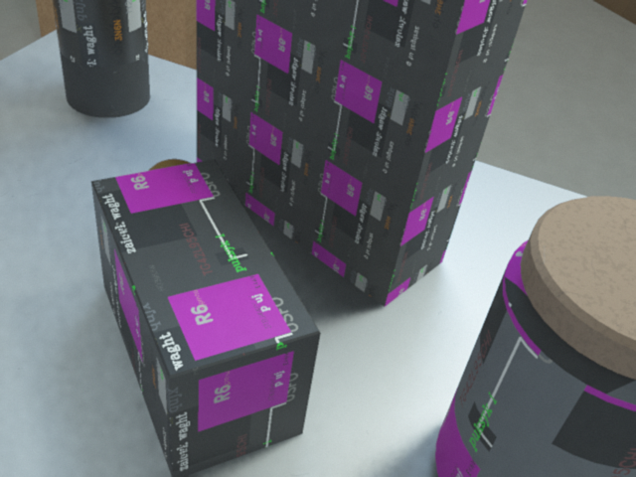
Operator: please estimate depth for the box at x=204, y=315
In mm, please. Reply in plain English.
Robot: The camera sees the box at x=204, y=315 at a depth of 273 mm.
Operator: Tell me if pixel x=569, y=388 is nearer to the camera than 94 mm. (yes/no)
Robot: no
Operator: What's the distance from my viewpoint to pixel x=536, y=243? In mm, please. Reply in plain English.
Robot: Pixel x=536, y=243 appears at a camera distance of 233 mm.
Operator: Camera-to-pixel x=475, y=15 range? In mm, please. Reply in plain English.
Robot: Pixel x=475, y=15 is at a depth of 285 mm.
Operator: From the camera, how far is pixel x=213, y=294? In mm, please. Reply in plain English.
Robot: From the lens, pixel x=213, y=294 is about 282 mm away.
